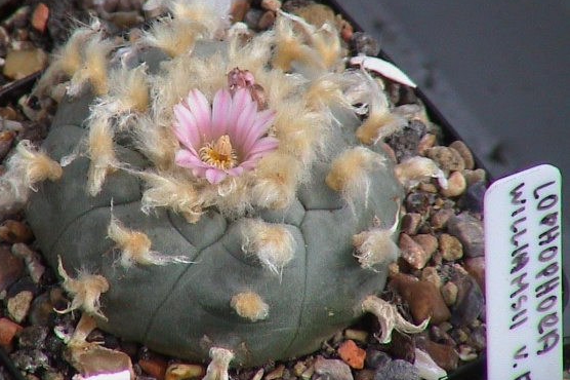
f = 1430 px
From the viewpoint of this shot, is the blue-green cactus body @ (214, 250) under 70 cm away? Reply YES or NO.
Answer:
YES
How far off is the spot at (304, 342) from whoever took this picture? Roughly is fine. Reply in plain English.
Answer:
The spot at (304, 342) is at a depth of 31 cm.
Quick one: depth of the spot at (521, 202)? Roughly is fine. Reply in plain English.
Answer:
Looking through the camera, the spot at (521, 202) is about 29 cm away.
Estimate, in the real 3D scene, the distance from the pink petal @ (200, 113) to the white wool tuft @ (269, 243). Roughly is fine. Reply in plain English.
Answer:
The estimated distance from the white wool tuft @ (269, 243) to the pink petal @ (200, 113) is 3 cm.
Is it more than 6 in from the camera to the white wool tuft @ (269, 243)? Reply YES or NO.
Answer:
YES
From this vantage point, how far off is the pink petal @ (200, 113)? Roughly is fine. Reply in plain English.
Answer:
Measured from the camera, the pink petal @ (200, 113) is 30 cm away.
